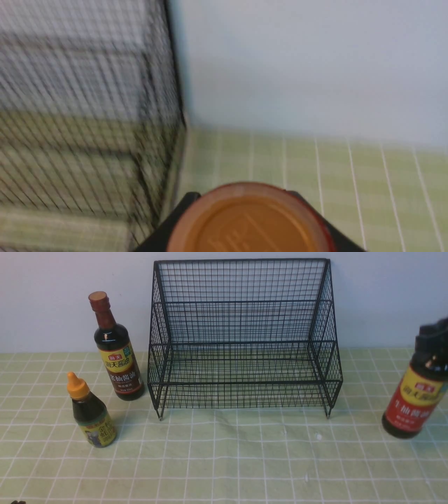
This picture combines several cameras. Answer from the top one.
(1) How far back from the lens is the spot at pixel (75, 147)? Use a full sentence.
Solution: The range from the camera to the spot at pixel (75, 147) is 18.5 inches.
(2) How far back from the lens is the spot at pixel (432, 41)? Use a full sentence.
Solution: The range from the camera to the spot at pixel (432, 41) is 13.8 inches.
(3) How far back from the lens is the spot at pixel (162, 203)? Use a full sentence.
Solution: The range from the camera to the spot at pixel (162, 203) is 15.2 inches.
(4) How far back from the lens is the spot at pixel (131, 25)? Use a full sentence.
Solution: The range from the camera to the spot at pixel (131, 25) is 14.8 inches.
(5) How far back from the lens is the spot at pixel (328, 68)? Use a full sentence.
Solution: The range from the camera to the spot at pixel (328, 68) is 15.5 inches.
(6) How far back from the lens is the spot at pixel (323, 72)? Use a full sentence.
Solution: The range from the camera to the spot at pixel (323, 72) is 15.8 inches.
